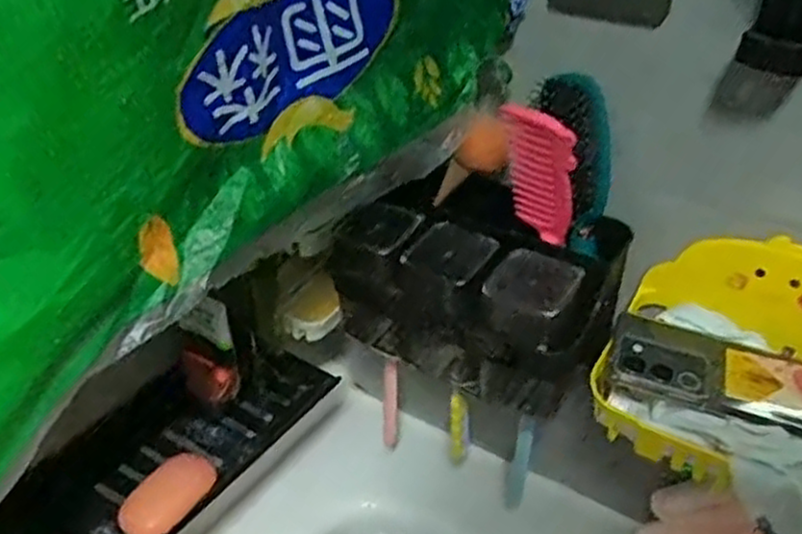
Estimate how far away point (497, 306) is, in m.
0.575
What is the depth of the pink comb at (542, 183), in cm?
54.9
